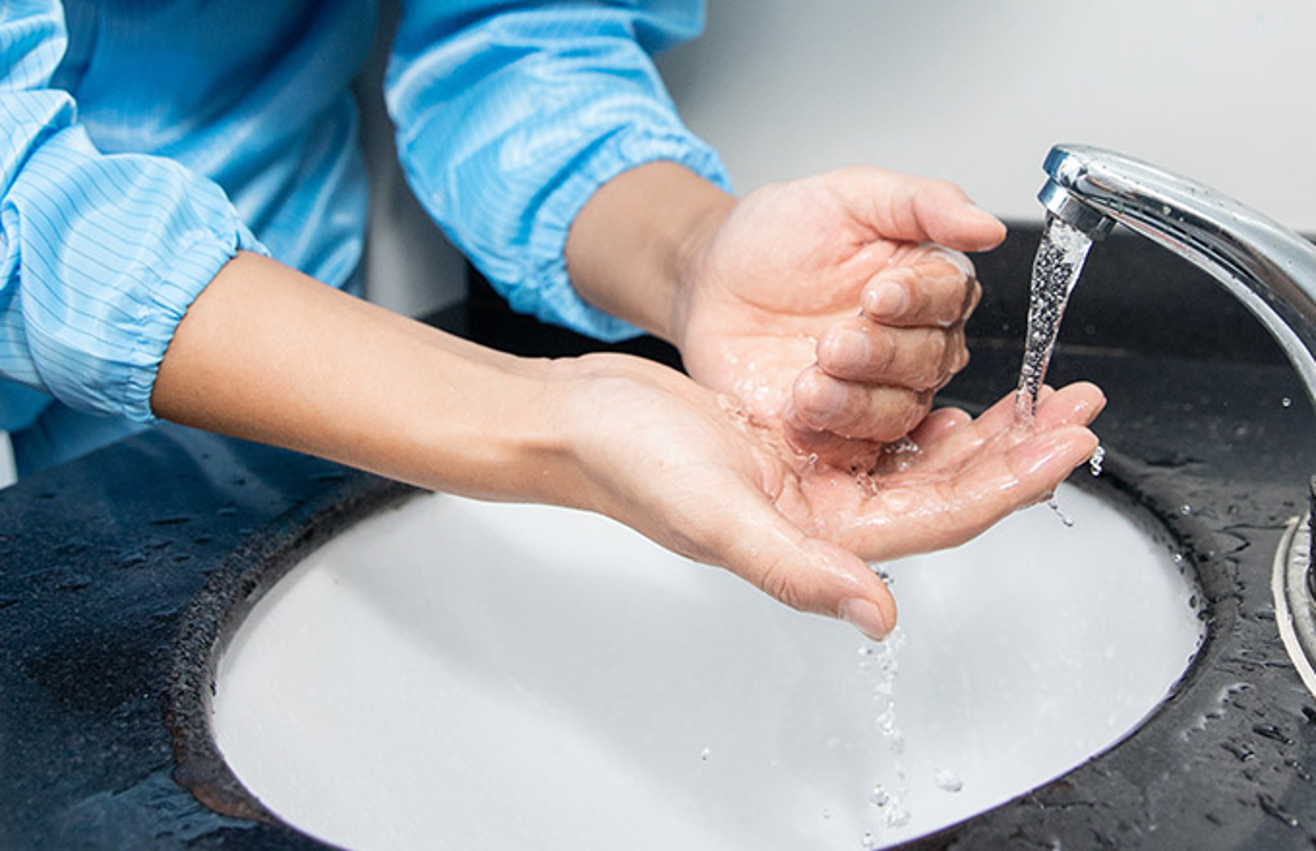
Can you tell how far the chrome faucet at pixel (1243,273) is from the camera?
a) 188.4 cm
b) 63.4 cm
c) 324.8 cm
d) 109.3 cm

b

